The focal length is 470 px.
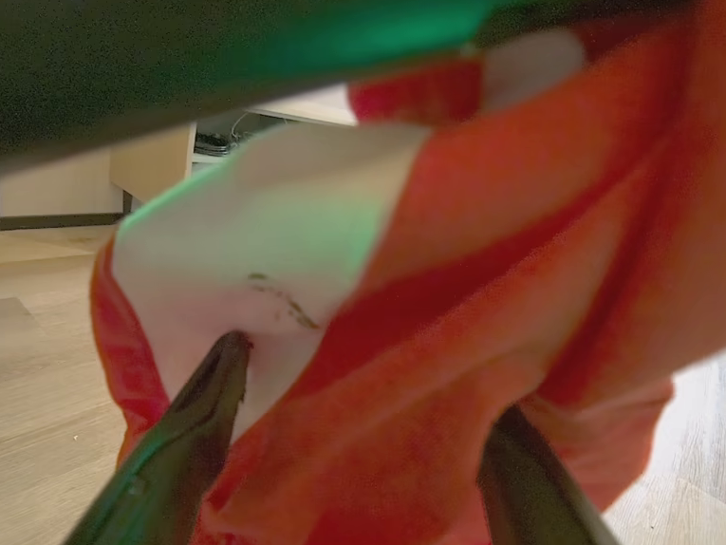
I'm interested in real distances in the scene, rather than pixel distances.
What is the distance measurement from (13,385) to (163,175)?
600 millimetres

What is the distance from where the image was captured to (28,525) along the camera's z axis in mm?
567

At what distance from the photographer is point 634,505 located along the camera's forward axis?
36.92 inches

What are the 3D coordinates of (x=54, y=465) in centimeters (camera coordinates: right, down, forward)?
(-44.8, 28.1, 65.2)

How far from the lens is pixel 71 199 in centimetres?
128.6

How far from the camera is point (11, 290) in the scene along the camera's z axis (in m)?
0.989

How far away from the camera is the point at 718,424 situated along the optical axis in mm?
1340

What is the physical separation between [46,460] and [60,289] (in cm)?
50.8

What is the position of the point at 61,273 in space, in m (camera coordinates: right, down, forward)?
(-0.735, 0.004, 1.096)

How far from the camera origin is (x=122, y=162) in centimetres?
125.2

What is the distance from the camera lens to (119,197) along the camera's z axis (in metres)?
1.370

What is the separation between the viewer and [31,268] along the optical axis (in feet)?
3.539

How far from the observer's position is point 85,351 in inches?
34.83

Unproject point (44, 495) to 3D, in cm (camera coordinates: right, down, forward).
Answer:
(-43.4, 30.4, 60.9)

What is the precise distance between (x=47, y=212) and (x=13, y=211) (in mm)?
82
